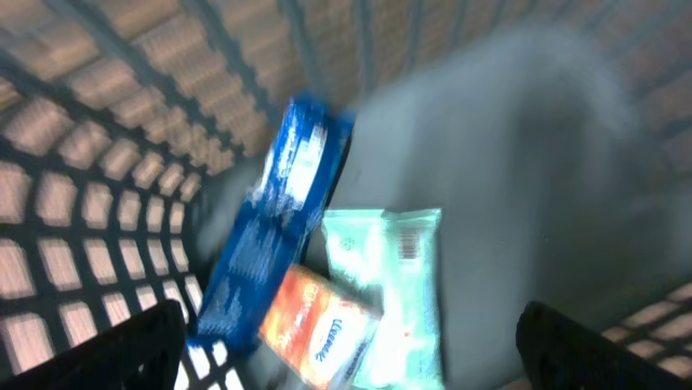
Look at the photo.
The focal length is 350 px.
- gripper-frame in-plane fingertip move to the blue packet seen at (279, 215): Left 51 mm; down 55 mm
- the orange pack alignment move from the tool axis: Left 18 mm; down 95 mm
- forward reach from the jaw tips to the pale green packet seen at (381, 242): 137 mm
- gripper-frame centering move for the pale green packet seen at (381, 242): Right 23 mm; down 66 mm
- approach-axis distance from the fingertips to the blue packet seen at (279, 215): 157 mm
